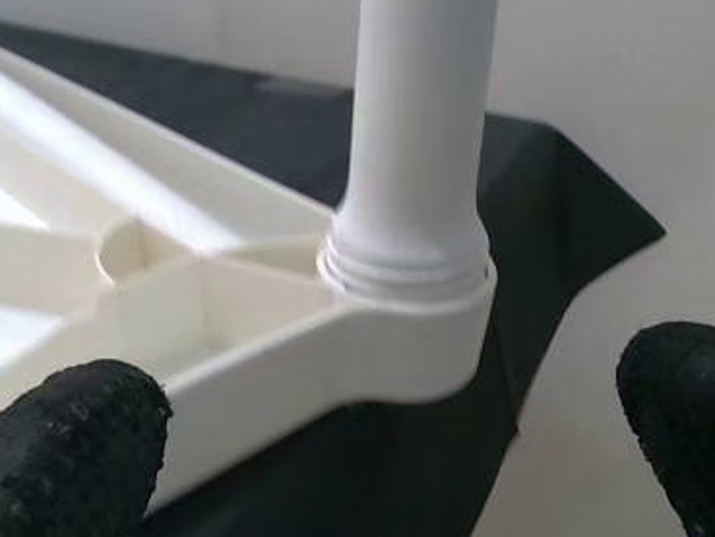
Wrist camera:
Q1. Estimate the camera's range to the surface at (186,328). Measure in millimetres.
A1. The depth is 263 millimetres.

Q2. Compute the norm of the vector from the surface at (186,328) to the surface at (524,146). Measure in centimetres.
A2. They're about 28.9 centimetres apart.

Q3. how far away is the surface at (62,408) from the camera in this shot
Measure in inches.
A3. Approximately 3.1 inches.

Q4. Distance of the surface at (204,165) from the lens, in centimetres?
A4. Looks like 34.3 centimetres.

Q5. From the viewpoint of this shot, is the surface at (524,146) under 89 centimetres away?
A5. yes

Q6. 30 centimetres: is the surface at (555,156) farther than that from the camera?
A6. yes

